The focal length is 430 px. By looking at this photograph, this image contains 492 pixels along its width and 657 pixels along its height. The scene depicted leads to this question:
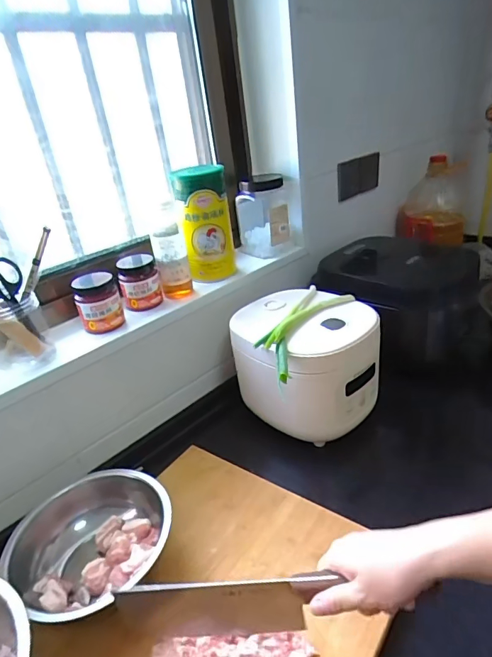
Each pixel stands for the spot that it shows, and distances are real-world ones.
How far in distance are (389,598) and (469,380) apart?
661mm

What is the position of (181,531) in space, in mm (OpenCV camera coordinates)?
(-89, 279, 587)

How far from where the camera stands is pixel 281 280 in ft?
2.970

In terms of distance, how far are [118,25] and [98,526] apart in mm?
967

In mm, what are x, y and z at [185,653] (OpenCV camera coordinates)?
(-64, 345, 454)

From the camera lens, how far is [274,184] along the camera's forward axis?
0.857m

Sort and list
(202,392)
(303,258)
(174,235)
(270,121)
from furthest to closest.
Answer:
(270,121) > (303,258) > (202,392) > (174,235)

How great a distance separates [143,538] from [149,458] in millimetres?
206

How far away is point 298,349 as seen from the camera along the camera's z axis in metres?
0.631

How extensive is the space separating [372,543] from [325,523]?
0.226 metres

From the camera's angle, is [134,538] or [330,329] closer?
[134,538]

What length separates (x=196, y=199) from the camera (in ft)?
2.456

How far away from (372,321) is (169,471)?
0.403m

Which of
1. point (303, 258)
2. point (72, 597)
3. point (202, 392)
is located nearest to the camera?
point (72, 597)

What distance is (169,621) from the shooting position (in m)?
0.435

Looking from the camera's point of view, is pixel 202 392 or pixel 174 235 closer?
pixel 174 235

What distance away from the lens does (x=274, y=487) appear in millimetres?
639

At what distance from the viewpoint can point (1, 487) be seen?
630 millimetres

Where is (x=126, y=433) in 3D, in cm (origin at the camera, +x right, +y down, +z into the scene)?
(-20.7, 18.1, 73.9)

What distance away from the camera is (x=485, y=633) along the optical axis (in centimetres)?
46.3

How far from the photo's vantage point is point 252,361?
69.7 centimetres

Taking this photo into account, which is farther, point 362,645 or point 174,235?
point 174,235

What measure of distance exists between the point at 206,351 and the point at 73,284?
269 millimetres
